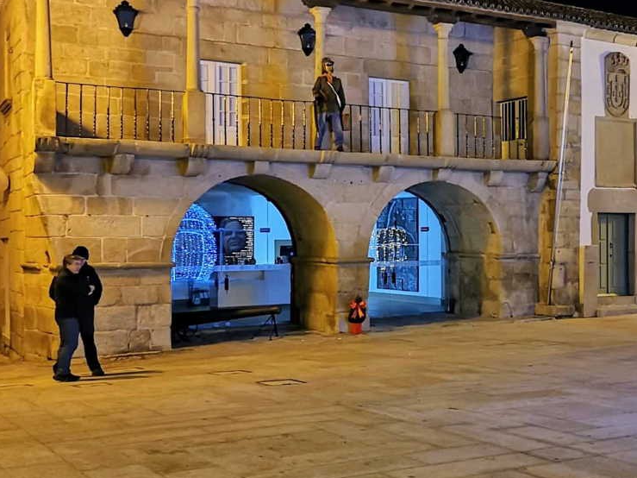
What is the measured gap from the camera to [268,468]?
19.5 feet

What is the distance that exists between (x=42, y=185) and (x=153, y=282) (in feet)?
6.90

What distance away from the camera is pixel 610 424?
7.39 m

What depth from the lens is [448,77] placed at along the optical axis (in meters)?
17.0

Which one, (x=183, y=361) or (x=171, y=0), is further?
(x=171, y=0)

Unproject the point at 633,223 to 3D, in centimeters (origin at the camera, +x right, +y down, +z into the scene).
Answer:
(646, -33, 1841)

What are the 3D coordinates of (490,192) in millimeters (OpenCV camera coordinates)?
(3189, -853, 16686)

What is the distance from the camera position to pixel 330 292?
15.4 meters

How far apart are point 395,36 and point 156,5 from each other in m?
4.45

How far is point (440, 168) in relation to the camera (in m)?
15.9

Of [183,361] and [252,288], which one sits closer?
[183,361]

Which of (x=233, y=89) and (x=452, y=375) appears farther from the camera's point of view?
(x=233, y=89)

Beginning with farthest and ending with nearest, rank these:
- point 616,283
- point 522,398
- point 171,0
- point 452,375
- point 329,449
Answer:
point 616,283
point 171,0
point 452,375
point 522,398
point 329,449

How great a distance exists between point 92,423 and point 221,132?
8175mm

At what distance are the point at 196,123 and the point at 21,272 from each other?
3.77 m

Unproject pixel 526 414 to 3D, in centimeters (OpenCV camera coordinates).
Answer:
(180, 152, 781)

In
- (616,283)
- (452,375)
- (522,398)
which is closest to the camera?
(522,398)

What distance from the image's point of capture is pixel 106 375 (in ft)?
35.8

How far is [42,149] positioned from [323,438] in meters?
7.48

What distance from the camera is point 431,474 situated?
19.0ft

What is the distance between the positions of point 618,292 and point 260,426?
12921 millimetres

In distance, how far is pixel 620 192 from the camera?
18.1 meters

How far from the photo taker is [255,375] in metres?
10.6
